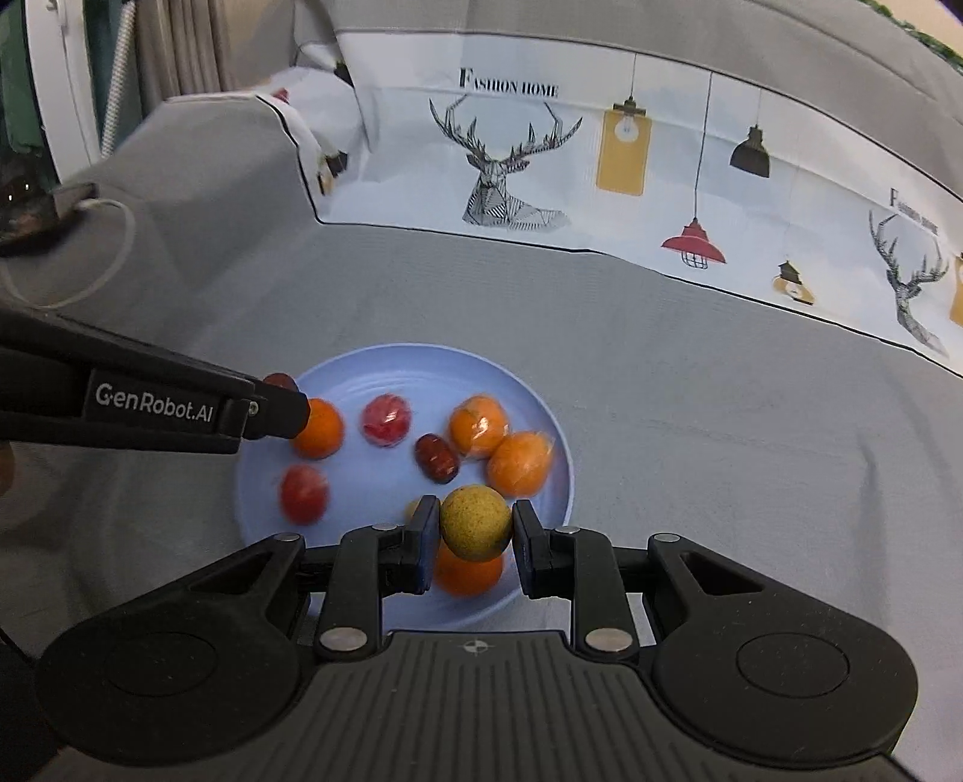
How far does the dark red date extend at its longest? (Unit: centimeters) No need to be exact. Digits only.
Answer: 3
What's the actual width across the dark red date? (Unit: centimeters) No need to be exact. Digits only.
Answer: 2
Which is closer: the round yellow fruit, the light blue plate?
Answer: round yellow fruit
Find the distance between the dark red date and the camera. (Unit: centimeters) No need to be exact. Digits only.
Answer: 27
